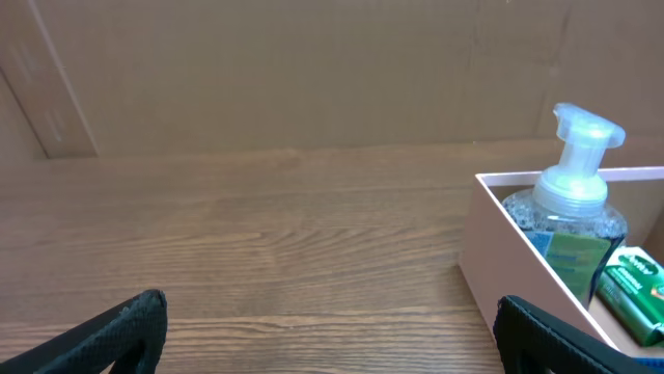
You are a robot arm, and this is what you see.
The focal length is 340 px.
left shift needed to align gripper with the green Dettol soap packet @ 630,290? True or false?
false
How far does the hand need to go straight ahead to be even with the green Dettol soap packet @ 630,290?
about 13.7 cm
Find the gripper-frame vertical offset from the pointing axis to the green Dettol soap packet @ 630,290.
down by 12.1 cm
